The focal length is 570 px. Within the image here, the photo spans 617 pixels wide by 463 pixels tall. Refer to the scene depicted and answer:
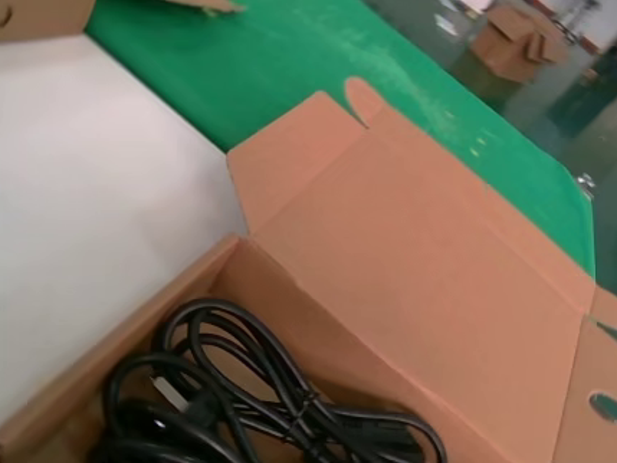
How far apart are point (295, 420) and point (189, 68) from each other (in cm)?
34.3

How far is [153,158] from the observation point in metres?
0.417

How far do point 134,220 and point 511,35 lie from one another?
3.451 meters

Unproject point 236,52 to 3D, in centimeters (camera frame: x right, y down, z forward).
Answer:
(-7.3, -18.2, 58.0)

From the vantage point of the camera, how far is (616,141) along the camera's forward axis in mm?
4202

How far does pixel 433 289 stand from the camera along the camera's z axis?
1.216 feet

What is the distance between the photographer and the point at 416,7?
12.286 feet

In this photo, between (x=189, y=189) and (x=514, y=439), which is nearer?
(x=514, y=439)

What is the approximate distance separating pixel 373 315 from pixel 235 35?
0.391 metres

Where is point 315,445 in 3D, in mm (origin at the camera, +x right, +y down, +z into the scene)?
(4, 109, 282)

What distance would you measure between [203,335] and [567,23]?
6.178 metres

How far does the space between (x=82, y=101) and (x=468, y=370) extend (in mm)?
329

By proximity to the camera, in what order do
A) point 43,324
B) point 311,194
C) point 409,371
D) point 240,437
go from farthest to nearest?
point 311,194 > point 409,371 > point 43,324 > point 240,437

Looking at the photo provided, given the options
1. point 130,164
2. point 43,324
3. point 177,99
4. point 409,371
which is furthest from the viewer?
point 177,99

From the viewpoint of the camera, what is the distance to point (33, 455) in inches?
9.15

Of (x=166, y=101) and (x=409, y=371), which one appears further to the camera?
(x=166, y=101)

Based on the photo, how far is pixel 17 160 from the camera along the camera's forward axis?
13.67 inches

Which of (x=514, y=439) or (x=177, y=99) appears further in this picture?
(x=177, y=99)

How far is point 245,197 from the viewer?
0.338 metres

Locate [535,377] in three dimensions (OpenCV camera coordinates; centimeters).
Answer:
(14.8, 9.5, 36.3)

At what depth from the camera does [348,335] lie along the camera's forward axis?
1.052 ft

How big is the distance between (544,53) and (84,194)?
3.672 metres

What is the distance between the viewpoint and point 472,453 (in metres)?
0.315
